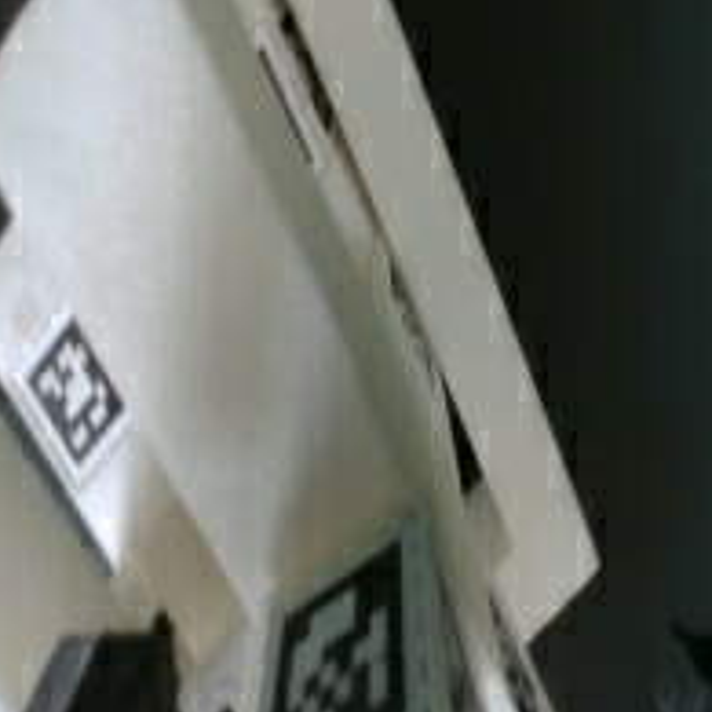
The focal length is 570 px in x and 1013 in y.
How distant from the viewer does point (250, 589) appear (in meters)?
0.099

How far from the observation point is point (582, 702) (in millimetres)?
224

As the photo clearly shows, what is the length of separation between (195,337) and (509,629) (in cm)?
8.1

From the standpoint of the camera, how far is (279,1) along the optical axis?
155 mm

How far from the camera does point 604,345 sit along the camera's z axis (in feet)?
0.631

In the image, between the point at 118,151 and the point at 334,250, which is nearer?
the point at 118,151

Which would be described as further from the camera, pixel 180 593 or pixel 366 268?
pixel 180 593

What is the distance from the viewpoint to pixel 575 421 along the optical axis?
0.198 meters

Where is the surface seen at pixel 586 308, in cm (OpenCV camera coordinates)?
(7.7, -0.9, 19.0)

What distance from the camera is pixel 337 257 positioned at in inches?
4.16

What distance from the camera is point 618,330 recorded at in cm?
19.1

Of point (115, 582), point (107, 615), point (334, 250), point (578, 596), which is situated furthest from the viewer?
point (578, 596)

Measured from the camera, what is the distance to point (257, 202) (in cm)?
8.5

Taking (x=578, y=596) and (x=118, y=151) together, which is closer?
(x=118, y=151)

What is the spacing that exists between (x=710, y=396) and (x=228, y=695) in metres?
0.174

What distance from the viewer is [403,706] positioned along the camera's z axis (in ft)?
0.232

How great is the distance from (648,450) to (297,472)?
154 mm

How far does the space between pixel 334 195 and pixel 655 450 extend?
128 mm

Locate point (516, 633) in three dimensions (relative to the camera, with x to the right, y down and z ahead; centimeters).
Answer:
(3.8, 3.7, 13.7)

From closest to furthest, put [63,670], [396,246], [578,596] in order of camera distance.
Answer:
[63,670] → [396,246] → [578,596]

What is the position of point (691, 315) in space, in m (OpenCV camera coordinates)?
(0.112, -0.008, 0.190)

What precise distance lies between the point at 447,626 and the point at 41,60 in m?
0.071
